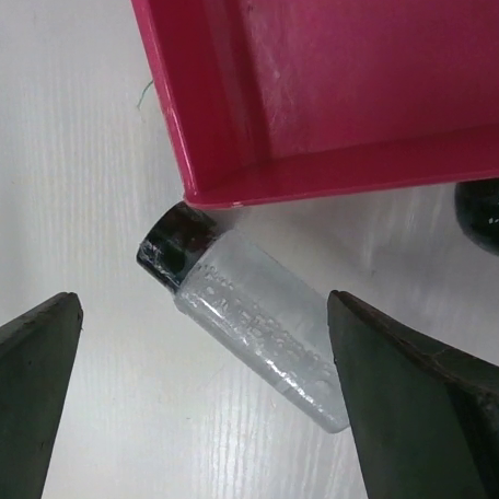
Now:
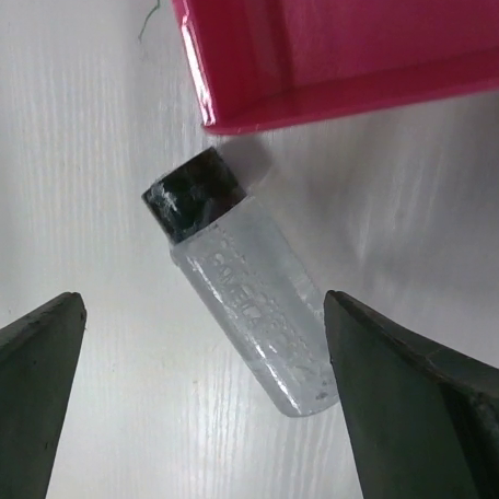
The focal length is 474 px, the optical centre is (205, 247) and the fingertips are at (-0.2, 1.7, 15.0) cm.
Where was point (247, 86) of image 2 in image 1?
[226, 160]
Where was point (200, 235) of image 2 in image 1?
[190, 276]
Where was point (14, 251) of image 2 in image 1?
[25, 288]
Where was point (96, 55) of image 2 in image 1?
[100, 120]
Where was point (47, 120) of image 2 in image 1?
[56, 175]
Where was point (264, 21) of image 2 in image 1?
[243, 101]
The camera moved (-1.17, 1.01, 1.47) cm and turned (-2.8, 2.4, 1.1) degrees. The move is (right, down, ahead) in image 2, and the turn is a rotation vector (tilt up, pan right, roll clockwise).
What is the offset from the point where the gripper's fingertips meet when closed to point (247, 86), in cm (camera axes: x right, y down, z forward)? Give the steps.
Match in image 1: (226, 160)
Lens distortion: small
Without the rotation = (226, 160) rotated by (2.8, -2.4, -1.1) degrees = (204, 136)
Disparity in y = 136 − 86 = 50 px
Pixels from centre = 136 − 247 = -111 px
Depth = (focal length × move down − pixels from centre × move ahead) ÷ disparity = (474 × 1.01 − (-111) × 1.47) ÷ 50 = (478.74 − (-163.17)) ÷ 50 = 641.91 ÷ 50 = 12.8 cm
Right of the camera = (x − centre x) × depth ÷ focal length = (247 − 205) × 12.8 ÷ 474 = 1.1 cm
Down from the camera = (y − centre y) × depth ÷ focal length = (86 − 247) × 12.8 ÷ 474 = -4.3 cm
Offset = (right, down, depth) − fingertips = (1.1, -4.3, 12.8) − (-0.2, 1.7, 15.0) = (1.3, -6.0, -2.2) cm
Between the fingers? no
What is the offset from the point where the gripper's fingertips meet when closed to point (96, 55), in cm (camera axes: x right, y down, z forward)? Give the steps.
Match in image 1: (100, 120)
Lens distortion: small
Without the rotation = (100, 120) rotated by (2.8, -2.4, -1.1) degrees = (75, 96)
Disparity in y = 96 − 55 = 41 px
Pixels from centre = 96 − 247 = -151 px
Depth = (focal length × move down − pixels from centre × move ahead) ÷ disparity = (474 × 1.01 − (-151) × 1.47) ÷ 41 = (478.74 − (-221.97)) ÷ 41 = 700.71 ÷ 41 = 17.1 cm
Right of the camera = (x − centre x) × depth ÷ focal length = (96 − 205) × 17.1 ÷ 474 = -3.9 cm
Down from the camera = (y − centre y) × depth ÷ focal length = (55 − 247) × 17.1 ÷ 474 = -6.9 cm
Offset = (right, down, depth) − fingertips = (-3.9, -6.9, 17.1) − (-0.2, 1.7, 15.0) = (-3.7, -8.6, 2.1) cm
Between the fingers? no
